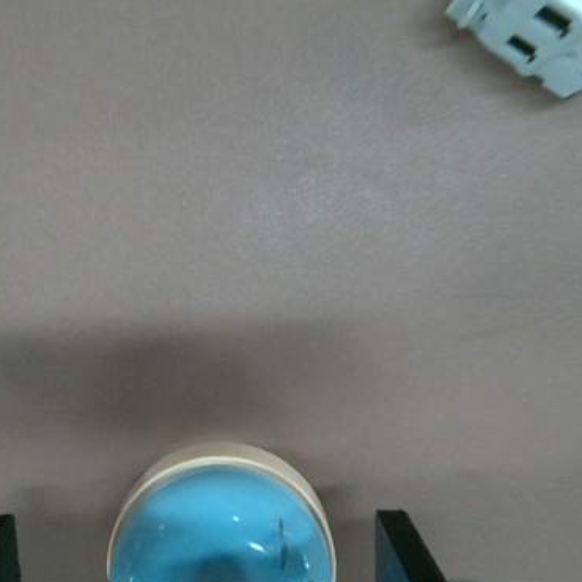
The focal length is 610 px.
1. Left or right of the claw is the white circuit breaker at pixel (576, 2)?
right
